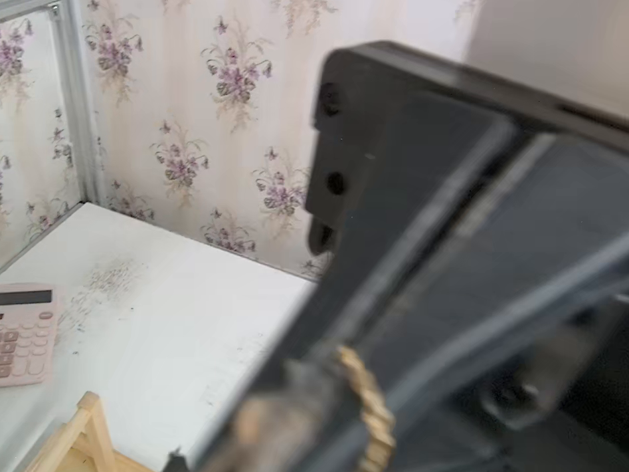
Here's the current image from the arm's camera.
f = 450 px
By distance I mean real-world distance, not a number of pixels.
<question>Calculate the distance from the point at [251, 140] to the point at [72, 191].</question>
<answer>That's roughly 16.2 inches.</answer>
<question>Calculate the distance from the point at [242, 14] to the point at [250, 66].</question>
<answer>That's roughly 2.9 inches.</answer>
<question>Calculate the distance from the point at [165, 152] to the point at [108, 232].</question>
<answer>That's roughly 7.1 inches.</answer>
